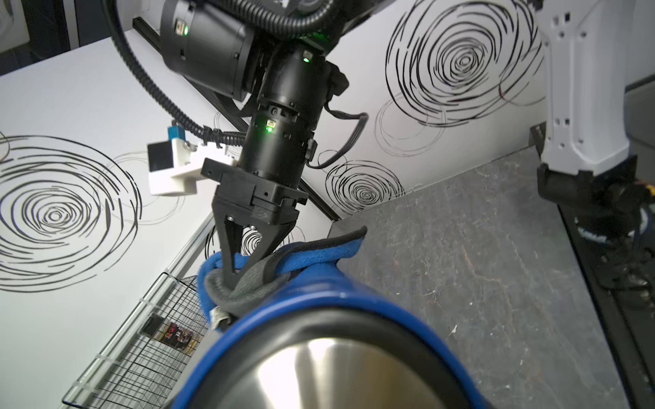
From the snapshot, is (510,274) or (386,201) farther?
(386,201)

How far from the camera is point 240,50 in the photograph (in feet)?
0.564

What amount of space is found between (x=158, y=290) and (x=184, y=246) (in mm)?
119

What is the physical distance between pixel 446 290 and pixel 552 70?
1.259 feet

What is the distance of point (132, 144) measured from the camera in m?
0.647

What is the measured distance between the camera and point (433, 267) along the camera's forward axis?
0.542 m

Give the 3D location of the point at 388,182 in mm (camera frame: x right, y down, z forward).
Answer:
(234, -85, 850)

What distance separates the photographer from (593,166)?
0.286 meters

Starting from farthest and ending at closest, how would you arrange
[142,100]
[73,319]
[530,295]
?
[142,100]
[73,319]
[530,295]

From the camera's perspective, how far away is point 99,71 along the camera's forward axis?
0.646 metres

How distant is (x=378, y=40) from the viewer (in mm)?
559

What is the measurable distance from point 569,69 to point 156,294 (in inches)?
32.97

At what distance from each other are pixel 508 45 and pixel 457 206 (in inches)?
13.48

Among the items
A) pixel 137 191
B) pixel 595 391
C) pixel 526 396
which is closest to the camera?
pixel 595 391

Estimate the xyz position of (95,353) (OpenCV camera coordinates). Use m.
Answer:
(-0.495, 0.295, 0.491)

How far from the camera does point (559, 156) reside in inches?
11.91

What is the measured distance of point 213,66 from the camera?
175 millimetres

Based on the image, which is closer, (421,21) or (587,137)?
(587,137)

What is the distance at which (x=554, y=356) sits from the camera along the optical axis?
321 millimetres

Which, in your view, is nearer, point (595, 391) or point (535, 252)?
point (595, 391)

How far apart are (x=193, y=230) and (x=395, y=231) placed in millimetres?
612

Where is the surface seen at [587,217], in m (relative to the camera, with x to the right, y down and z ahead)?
(0.392, 0.014, 0.341)

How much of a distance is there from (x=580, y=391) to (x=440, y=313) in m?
0.199
